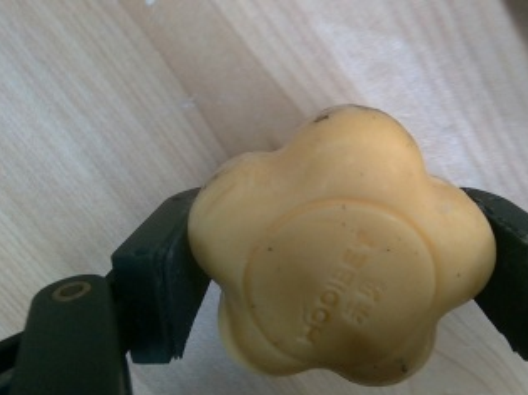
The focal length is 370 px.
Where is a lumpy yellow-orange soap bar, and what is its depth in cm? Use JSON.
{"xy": [344, 246], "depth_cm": 6.1}
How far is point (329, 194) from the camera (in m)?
0.060
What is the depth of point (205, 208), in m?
0.066
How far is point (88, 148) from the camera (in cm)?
10.3
